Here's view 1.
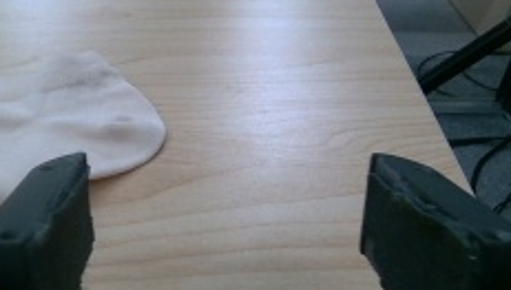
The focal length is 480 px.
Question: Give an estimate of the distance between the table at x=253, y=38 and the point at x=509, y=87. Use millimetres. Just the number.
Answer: 1316

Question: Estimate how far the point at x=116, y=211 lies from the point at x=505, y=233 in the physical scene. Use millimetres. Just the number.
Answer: 144

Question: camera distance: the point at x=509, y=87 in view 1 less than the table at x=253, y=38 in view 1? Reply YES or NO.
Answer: NO.

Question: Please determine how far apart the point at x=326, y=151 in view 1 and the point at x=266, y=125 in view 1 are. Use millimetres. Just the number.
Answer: 32

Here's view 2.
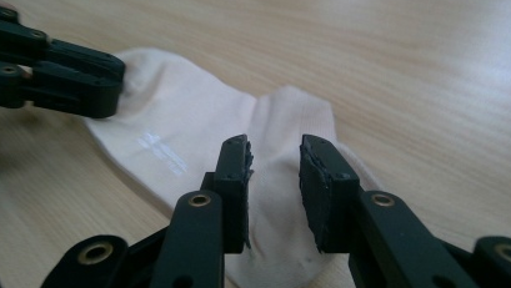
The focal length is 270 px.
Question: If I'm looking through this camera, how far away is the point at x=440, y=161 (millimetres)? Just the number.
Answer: 135

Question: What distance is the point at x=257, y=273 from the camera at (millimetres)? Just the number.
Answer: 96

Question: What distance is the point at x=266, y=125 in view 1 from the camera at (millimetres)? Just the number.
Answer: 231

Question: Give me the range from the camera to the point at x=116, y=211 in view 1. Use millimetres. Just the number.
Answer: 183

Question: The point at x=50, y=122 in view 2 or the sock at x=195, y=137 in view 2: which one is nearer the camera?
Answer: sock at x=195, y=137 in view 2

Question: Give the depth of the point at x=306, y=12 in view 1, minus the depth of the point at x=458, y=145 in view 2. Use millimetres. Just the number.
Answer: 195

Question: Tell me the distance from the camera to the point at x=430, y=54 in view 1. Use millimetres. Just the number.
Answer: 1696

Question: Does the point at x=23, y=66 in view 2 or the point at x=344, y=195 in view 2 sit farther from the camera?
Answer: point at x=23, y=66 in view 2

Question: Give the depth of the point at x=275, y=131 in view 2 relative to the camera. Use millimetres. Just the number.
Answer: 144

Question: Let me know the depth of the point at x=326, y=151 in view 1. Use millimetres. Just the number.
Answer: 217

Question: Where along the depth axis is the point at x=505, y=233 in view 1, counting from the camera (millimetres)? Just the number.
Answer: 70

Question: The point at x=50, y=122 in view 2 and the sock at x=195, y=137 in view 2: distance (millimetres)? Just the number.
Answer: 114

